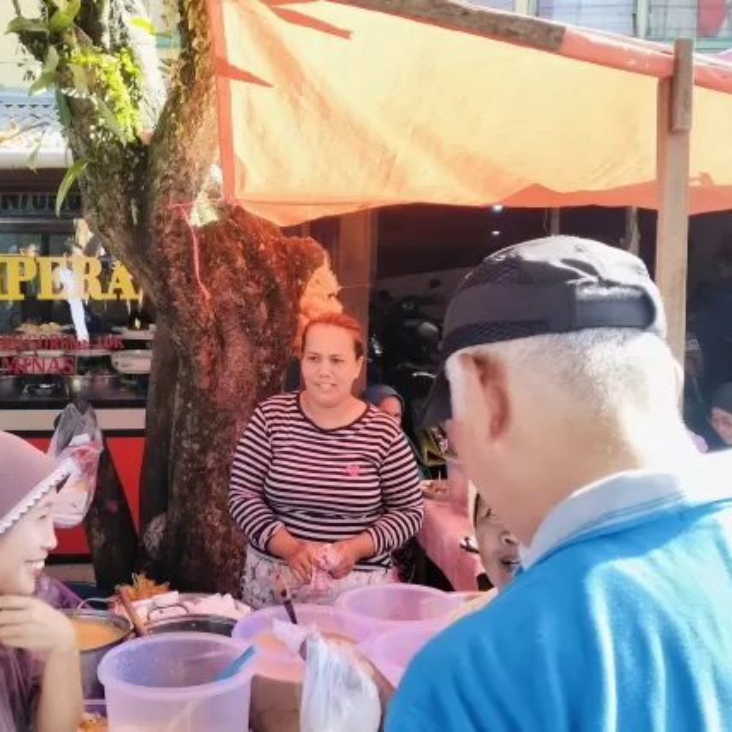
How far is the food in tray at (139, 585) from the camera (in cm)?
309.8
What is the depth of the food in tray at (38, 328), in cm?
651.2
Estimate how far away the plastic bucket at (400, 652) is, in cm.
203.9
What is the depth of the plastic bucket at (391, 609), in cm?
235.4
